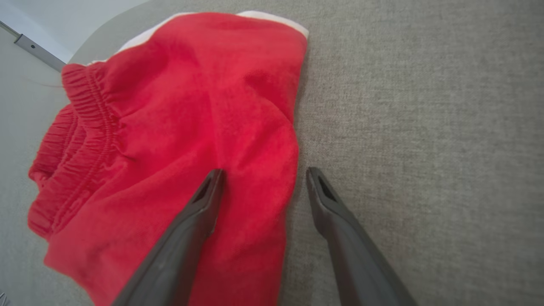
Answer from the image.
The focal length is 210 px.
**Report the depth difference of point (107,12) with respect to point (500,69).**
15.7 inches

**Let me check the distance from point (74,34) to point (117,106).**
28.3 inches

**Guess how far point (117,106) is from the lens.**
5.5 inches

**how far away is point (66,19) from the camera in this shot**
20.5 inches

**Going by depth from the camera, is point (504,114) the nearer one relative to point (74,34)? Reply YES or NO.**
YES

**So how far away from us is point (85,27) in this picture?**
21.1 inches

